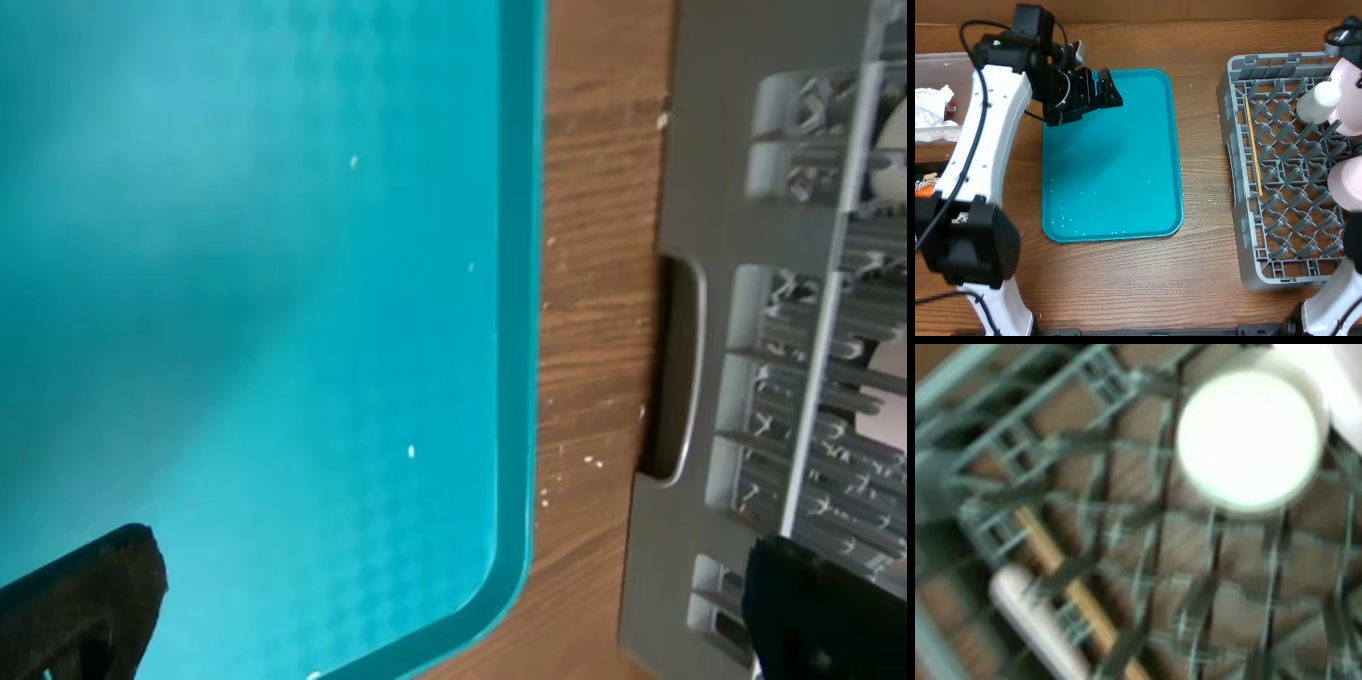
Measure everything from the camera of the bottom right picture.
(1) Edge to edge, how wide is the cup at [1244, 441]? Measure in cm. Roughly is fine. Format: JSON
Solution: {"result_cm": 7}
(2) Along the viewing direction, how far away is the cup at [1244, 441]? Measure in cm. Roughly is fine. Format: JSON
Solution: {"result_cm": 24}
